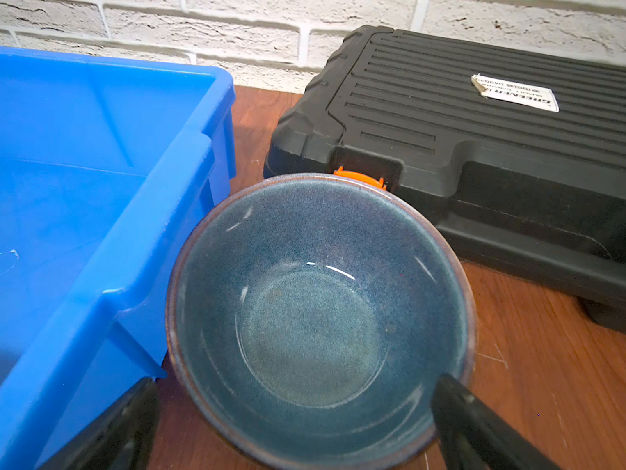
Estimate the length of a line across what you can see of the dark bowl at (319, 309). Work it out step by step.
True span ≈ 13.7 cm
Edge pixels: (245, 453), (392, 195)
Apparent span = √((392 - 245)² + (453 - 195)²) = 297 px
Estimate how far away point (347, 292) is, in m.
0.193
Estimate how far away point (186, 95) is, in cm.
20.1
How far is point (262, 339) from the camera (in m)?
0.174
